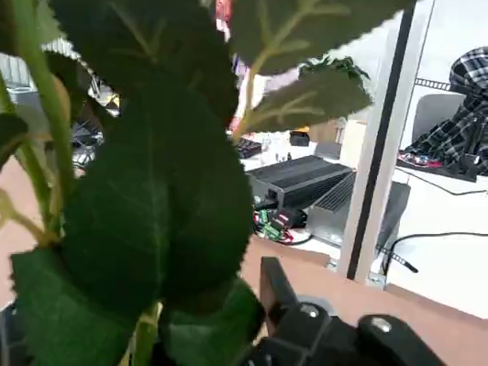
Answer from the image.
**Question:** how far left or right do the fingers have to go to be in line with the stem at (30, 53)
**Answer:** Approximately 2.7 cm to the left.

